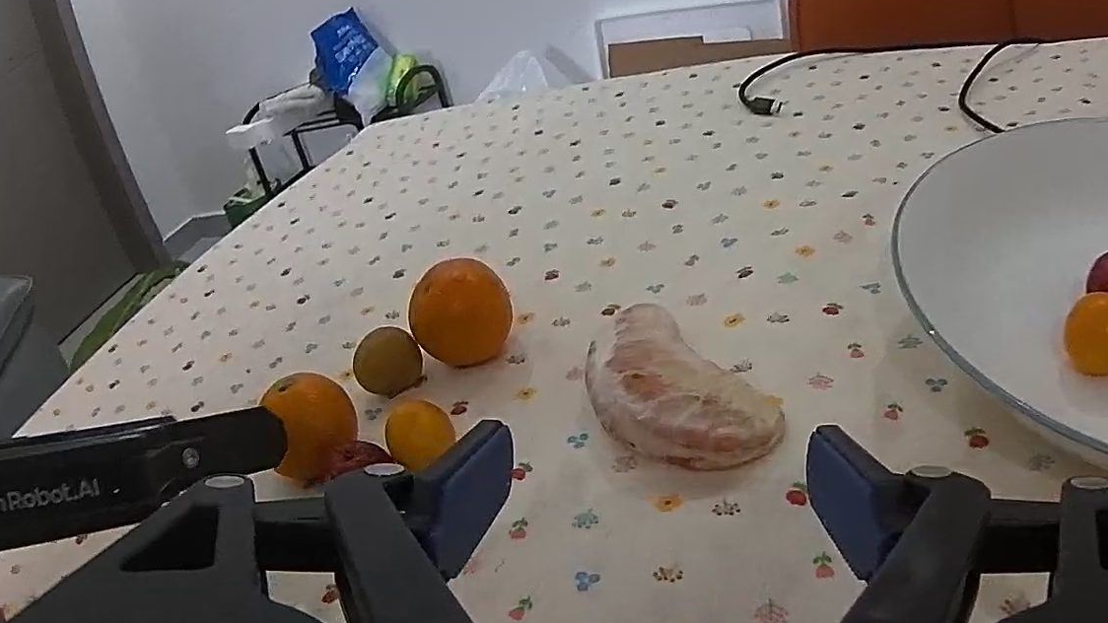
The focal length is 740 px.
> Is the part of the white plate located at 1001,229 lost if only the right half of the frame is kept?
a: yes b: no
b
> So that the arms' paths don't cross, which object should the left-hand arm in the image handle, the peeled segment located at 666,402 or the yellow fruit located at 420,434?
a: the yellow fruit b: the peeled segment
a
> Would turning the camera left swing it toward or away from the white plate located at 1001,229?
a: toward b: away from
b
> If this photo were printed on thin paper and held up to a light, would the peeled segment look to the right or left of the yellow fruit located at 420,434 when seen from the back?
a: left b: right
a
